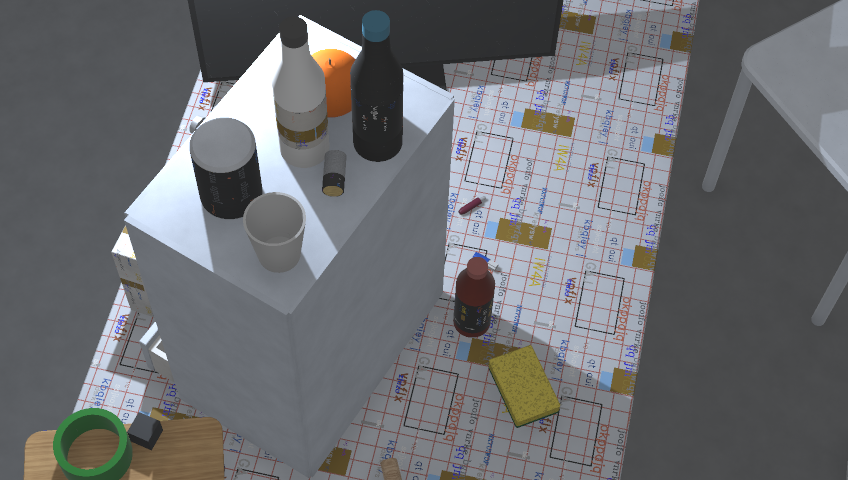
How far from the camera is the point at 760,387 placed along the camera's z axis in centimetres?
296.9

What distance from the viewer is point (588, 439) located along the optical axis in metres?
2.14

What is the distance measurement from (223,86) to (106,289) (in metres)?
0.78

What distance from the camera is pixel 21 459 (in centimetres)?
286.4

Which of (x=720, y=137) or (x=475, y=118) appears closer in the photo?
(x=475, y=118)

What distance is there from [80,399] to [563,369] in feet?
2.35

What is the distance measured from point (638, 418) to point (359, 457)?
3.171 ft

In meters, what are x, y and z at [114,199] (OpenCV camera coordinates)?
(-0.668, -0.087, 3.163)

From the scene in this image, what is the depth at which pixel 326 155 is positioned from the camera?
173.8 centimetres

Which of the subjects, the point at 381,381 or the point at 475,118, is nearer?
the point at 381,381

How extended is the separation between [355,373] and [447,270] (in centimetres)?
31.0

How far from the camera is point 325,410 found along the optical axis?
6.514 feet

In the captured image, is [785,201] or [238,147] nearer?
[238,147]

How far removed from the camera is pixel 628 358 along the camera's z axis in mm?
2204

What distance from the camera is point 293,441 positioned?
6.582 feet

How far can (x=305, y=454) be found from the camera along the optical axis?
6.631 ft

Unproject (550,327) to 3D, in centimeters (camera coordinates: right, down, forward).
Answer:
(19.2, 13.3, 222.8)
